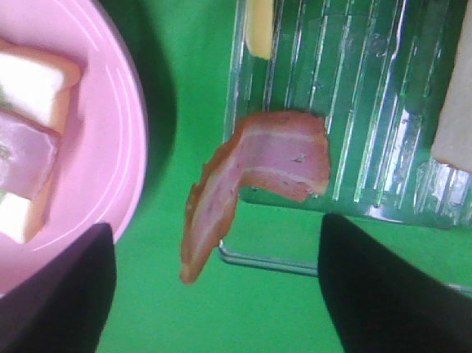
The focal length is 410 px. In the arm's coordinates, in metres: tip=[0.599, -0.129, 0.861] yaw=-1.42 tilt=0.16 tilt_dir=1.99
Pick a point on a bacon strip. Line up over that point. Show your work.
Bacon strip: at (276, 152)
Going straight down, the gripper lands at: (223, 188)
Offset right in the picture: about 0.021 m
Offset up in the picture: about -0.012 m (measured parallel to the ground, though from here the point appears above the landing spot)
Picture right, in the arm's axes = (cos(yaw), sin(yaw)) = (cos(-1.42), sin(-1.42)) = (0.150, -0.989)
Picture up, in the arm's axes = (-sin(yaw), cos(yaw)) = (0.989, 0.150)
Move = offset right * picture right + offset up * picture up = 0.021 * (0.150, -0.989) + (-0.012) * (0.989, 0.150) = (-0.009, -0.023) m
New position = tip + move = (0.599, -0.129) + (-0.009, -0.023) = (0.590, -0.152) m
Length of the move = sqrt((-0.009)^2 + (-0.023)^2) = 0.025 m
Lined up to begin with (within 0.02 m)? 0.025 >= 0.02, so no
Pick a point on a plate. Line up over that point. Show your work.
Plate: at (31, 3)
Going straight down, the gripper lands at: (223, 188)
Offset right in the picture: about -0.108 m
Offset up in the picture: about 0.057 m
Picture right, in the arm's axes = (cos(yaw), sin(yaw)) = (cos(-1.42), sin(-1.42)) = (0.150, -0.989)
Picture up, in the arm's axes = (-sin(yaw), cos(yaw)) = (0.989, 0.150)
Move = offset right * picture right + offset up * picture up = -0.108 * (0.150, -0.989) + 0.057 * (0.989, 0.150) = (0.040, 0.115) m
New position = tip + move = (0.599, -0.129) + (0.040, 0.115) = (0.639, -0.014) m
Length of the move = sqrt(0.040^2 + 0.115^2) = 0.122 m
Lined up to begin with (within 0.02 m)? 0.122 >= 0.02, so no
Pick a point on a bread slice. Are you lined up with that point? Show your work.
Bread slice: at (36, 78)
Going straight down, the gripper lands at: (223, 188)
Offset right in the picture: about -0.099 m
Offset up in the picture: about 0.024 m
Picture right, in the arm's axes = (cos(yaw), sin(yaw)) = (cos(-1.42), sin(-1.42)) = (0.150, -0.989)
Picture up, in the arm's axes = (-sin(yaw), cos(yaw)) = (0.989, 0.150)
Move = offset right * picture right + offset up * picture up = -0.099 * (0.150, -0.989) + 0.024 * (0.989, 0.150) = (0.009, 0.102) m
New position = tip + move = (0.599, -0.129) + (0.009, 0.102) = (0.608, -0.027) m
Length of the move = sqrt(0.009^2 + 0.102^2) = 0.102 m
Lined up (within 0.02 m)? 0.102 >= 0.02, so no
